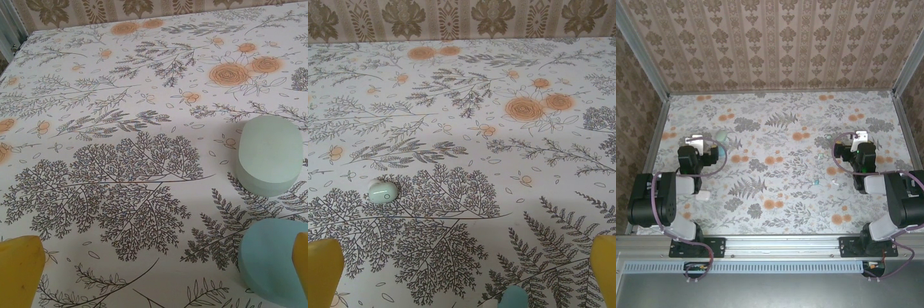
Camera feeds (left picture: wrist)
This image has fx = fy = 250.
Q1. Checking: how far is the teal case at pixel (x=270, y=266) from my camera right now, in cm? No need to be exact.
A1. About 12cm from the camera.

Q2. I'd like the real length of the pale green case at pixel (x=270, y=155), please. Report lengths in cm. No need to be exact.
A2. around 6cm

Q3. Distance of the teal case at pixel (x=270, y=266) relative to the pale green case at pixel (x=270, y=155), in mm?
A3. 70mm or so.

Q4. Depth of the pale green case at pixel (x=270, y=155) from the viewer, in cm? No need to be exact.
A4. The camera is 16cm from the pale green case at pixel (x=270, y=155).

